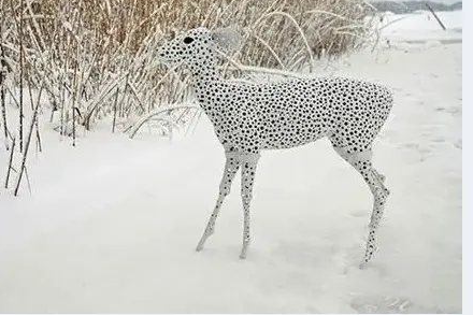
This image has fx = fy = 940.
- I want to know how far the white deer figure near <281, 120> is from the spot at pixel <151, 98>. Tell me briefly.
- approx 0.91 m
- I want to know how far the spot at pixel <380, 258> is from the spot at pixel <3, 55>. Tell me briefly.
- approx 1.82 m
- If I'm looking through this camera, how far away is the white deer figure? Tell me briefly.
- I'd estimate 3.72 m.
